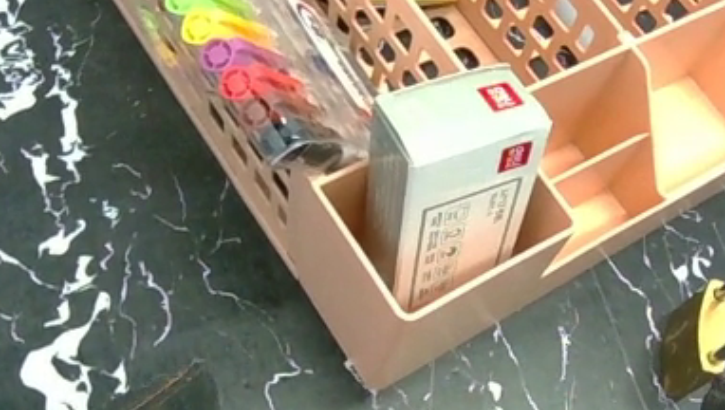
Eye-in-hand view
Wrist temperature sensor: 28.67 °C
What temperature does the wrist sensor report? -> 28.67 °C
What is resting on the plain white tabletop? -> The surface is dark with white marbling, not plain white; a peach-coloured organizer rests on it.
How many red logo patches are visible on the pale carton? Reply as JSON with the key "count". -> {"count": 2}
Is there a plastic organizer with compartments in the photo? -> Yes, a plastic organizer with compartments is in view.
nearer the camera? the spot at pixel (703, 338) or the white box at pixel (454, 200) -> The white box.
